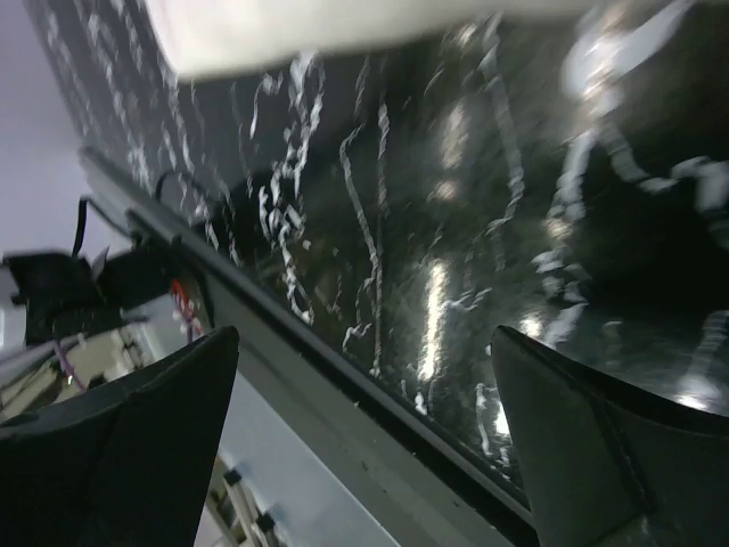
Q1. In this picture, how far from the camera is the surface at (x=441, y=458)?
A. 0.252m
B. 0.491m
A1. A.

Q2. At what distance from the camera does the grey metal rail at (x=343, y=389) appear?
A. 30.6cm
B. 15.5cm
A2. A.

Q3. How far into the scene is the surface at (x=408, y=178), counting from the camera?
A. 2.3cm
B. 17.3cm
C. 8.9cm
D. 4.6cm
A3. B.

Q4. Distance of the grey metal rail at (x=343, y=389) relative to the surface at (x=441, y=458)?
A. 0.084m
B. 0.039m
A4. A.

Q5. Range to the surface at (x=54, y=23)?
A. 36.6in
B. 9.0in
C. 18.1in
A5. C.

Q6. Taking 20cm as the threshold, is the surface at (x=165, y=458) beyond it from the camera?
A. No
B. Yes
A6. A.

